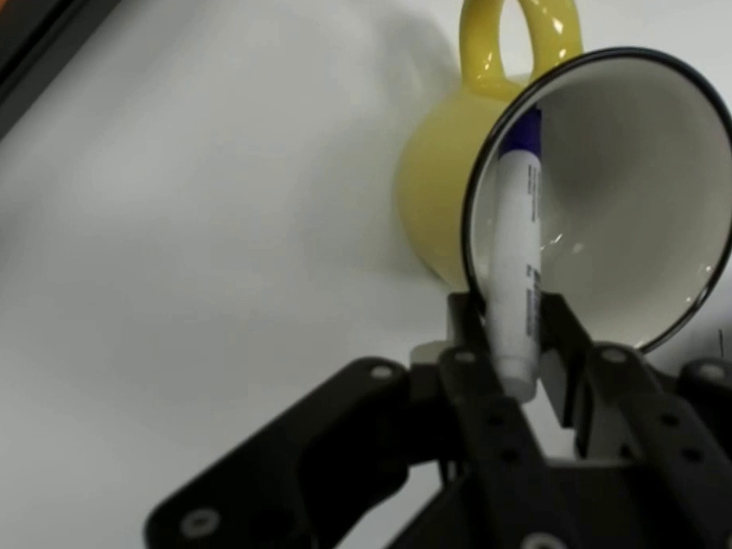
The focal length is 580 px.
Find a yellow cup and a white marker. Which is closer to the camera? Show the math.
Yellow cup: pixel (438, 156), depth ~ 22.9 cm
White marker: pixel (512, 305), depth ~ 14.9 cm
Compare the depths: 14.9 < 22.9
Closer to the camera: white marker
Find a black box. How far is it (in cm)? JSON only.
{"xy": [52, 14], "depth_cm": 17.8}
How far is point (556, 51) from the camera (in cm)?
18.2
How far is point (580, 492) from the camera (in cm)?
8.9
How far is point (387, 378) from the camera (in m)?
0.117
